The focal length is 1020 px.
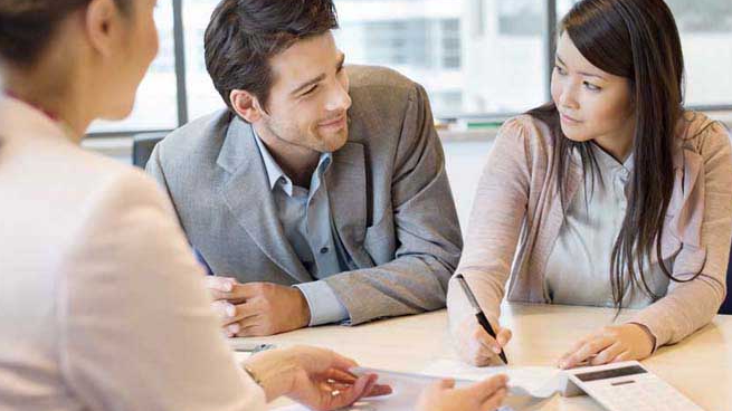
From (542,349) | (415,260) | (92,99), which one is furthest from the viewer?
(415,260)

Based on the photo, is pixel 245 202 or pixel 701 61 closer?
pixel 245 202

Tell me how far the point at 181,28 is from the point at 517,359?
3024 millimetres

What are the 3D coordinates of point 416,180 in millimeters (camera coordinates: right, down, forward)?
(102, -51, 2066)

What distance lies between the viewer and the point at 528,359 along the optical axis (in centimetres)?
161

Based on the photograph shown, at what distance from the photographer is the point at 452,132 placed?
13.7 ft

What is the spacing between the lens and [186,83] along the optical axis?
14.2 ft

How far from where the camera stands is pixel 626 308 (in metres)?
1.89

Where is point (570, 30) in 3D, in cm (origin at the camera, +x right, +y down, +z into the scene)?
(37, -32, 185)

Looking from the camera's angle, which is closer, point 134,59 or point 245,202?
point 134,59

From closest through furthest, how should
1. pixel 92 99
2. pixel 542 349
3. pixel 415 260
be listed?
pixel 92 99, pixel 542 349, pixel 415 260

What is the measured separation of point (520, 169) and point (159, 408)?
125 cm

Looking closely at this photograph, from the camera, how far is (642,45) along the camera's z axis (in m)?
1.81

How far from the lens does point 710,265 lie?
6.00 ft

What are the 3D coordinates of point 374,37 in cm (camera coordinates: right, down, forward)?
(4, -73, 439)

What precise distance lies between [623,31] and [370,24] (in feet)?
8.66

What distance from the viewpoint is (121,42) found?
933 mm

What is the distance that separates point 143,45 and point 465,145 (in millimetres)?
3303

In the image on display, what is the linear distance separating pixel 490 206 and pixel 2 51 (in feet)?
3.99

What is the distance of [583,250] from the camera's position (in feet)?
6.52

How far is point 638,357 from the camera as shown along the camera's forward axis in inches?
62.6

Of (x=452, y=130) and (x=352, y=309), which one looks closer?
(x=352, y=309)

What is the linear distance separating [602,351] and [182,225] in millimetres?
945
